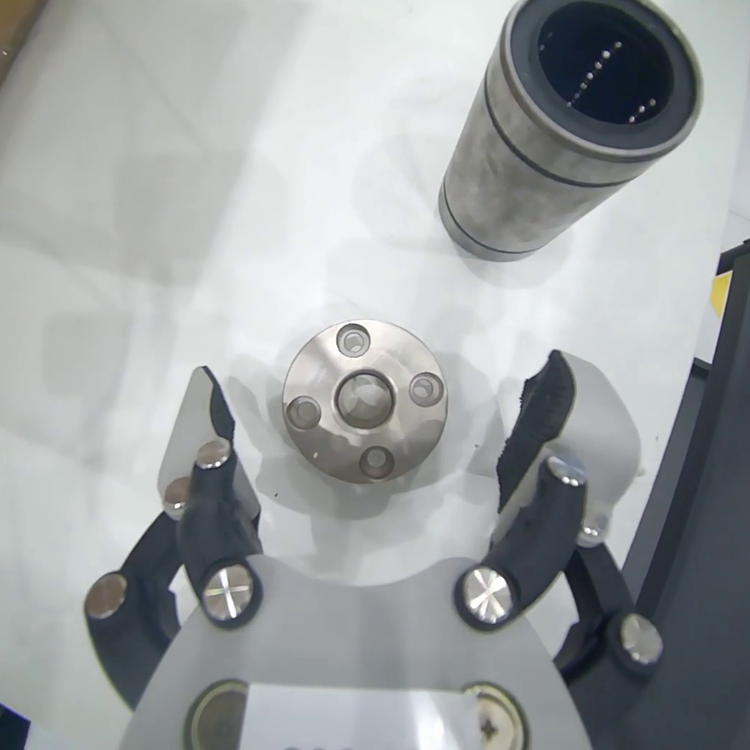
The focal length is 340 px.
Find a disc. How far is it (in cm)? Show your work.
Position in the image: (366, 401)
Edge pixels: (283, 400), (447, 400)
Span in pixels = 447 - 283 = 164 px
Physical span ≈ 5.6 cm
Depth = focal length · physical span / span in pixels = 340 · 5.6 / 164 = 11.6 cm
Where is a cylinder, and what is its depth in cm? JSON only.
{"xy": [566, 130], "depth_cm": 7.1}
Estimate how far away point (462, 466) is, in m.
0.135
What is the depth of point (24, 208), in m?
0.142
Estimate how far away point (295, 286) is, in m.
0.140
